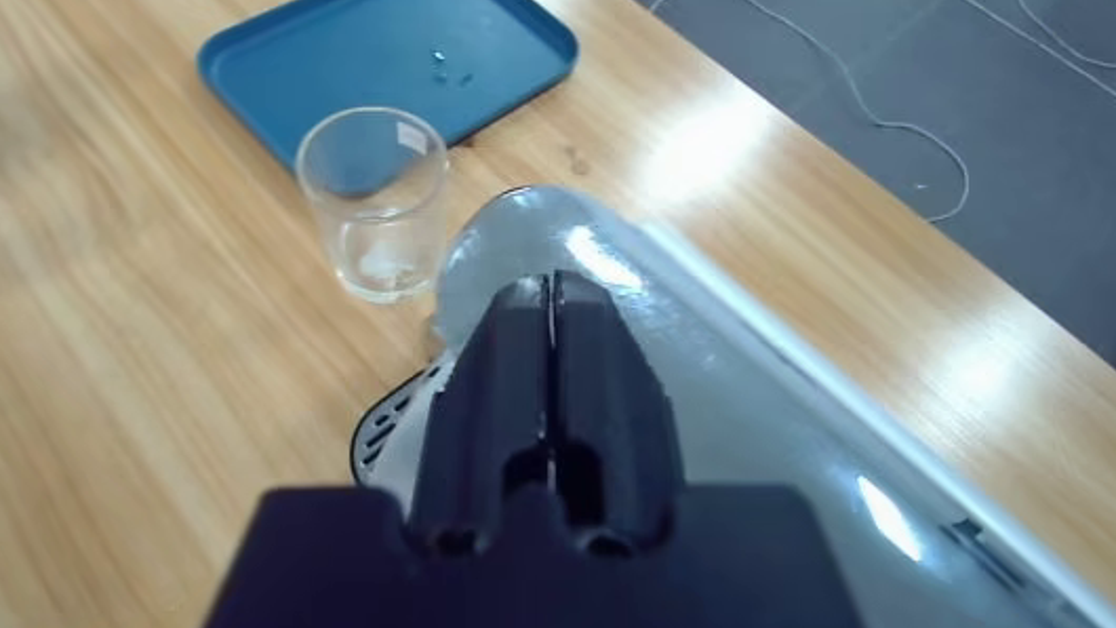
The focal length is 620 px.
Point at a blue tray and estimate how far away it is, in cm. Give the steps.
Location: (426, 34)
Endpoints: (247, 124), (535, 4)
Size in the image = √((535 − 247)² + (124 − 4)²) = 312 px
Physical size ≈ 23.5 cm
Depth = focal length × physical size / size in the image = 620 × 23.5 / 312 = 46.7 cm
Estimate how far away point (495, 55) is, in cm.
46.1
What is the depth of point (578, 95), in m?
0.46
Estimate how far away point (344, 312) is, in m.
0.35
